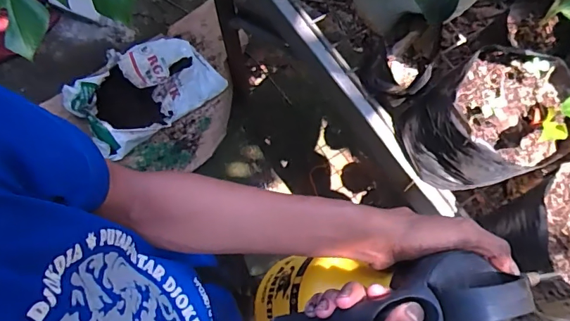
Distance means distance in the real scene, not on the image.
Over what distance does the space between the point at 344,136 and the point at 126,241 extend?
1124mm

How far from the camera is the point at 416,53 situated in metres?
0.579

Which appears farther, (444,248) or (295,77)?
(295,77)

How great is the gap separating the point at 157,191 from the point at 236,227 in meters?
0.077

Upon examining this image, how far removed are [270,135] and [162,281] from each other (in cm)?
108.5

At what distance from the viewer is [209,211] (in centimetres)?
37.7

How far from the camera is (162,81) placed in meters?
1.426

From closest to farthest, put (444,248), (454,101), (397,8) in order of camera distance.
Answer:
(444,248), (454,101), (397,8)

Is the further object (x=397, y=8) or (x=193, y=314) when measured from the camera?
(x=397, y=8)

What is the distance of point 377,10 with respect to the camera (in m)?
0.626

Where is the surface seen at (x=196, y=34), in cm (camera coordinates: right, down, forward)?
(-30.7, -43.8, 151.0)

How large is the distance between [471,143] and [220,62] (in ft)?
3.886

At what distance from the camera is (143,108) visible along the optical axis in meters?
1.418

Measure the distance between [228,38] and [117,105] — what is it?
1.485ft

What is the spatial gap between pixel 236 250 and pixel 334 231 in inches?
3.57

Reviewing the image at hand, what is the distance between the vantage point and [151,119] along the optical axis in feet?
4.613

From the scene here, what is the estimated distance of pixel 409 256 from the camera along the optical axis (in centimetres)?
33.8

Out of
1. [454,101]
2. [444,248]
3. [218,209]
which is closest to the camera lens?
[444,248]

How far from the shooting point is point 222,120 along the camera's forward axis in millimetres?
1473

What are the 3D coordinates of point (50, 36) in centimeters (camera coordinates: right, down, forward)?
(-81.2, -42.7, 150.5)

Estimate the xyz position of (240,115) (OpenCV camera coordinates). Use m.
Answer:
(-0.151, -0.151, 1.470)

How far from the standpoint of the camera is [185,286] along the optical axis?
407 millimetres

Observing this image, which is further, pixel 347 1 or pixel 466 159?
pixel 347 1
